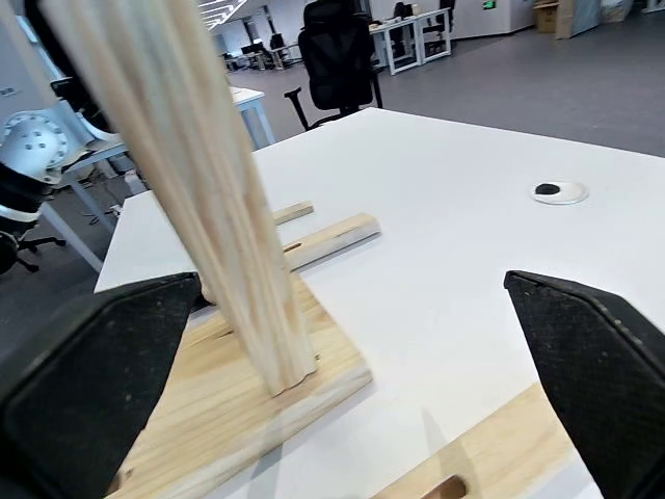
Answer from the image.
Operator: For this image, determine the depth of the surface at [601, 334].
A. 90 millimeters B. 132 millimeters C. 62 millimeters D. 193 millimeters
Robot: C
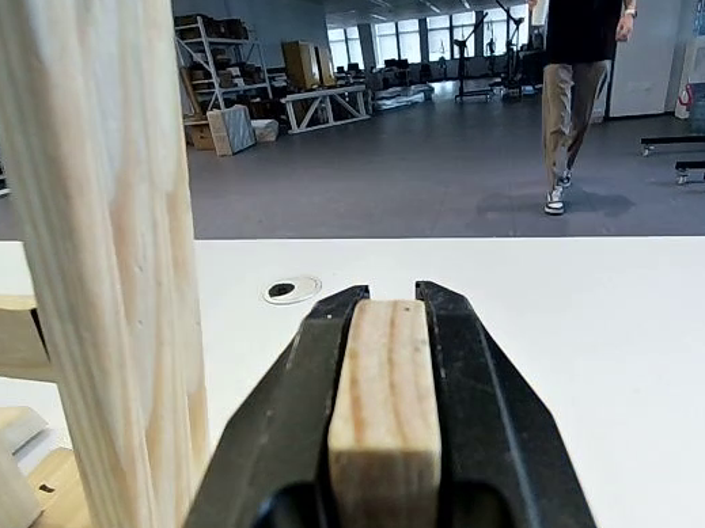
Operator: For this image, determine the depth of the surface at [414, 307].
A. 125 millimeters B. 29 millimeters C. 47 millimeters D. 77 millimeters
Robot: D
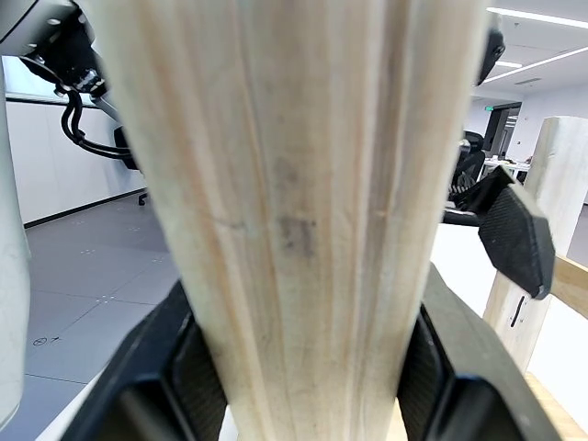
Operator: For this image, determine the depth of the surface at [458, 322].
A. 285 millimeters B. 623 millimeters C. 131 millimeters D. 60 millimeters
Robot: D
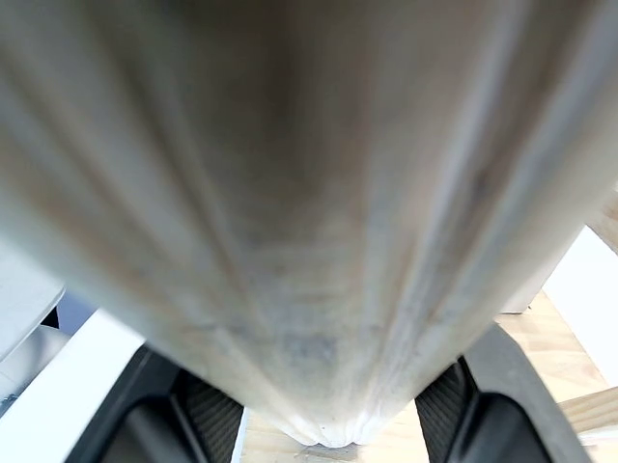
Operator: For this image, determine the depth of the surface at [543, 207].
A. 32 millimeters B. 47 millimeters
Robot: B
